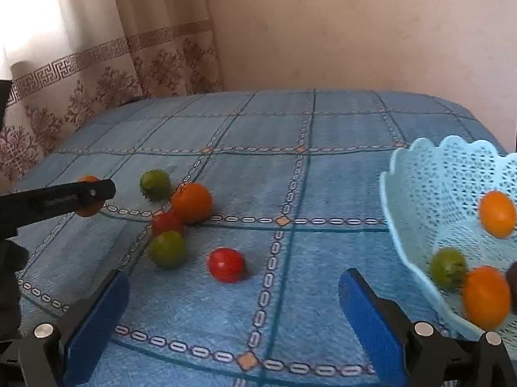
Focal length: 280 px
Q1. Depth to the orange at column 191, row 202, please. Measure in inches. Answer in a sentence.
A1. The orange at column 191, row 202 is at a depth of 9.8 in.

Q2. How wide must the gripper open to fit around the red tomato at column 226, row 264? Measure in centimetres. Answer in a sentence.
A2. The true width of the red tomato at column 226, row 264 is 2.8 cm.

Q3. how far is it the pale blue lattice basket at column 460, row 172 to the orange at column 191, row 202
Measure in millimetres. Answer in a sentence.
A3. The estimated distance from the orange at column 191, row 202 to the pale blue lattice basket at column 460, row 172 is 258 mm.

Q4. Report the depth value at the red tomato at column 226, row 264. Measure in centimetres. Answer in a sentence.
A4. The red tomato at column 226, row 264 has a depth from the camera of 19.2 cm.

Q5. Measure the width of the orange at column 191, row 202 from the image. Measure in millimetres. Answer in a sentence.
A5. Width-wise, the orange at column 191, row 202 comes in at 39 mm.

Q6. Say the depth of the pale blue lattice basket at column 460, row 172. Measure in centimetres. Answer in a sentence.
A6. Along the camera's viewing axis, the pale blue lattice basket at column 460, row 172 is 19.3 cm out.

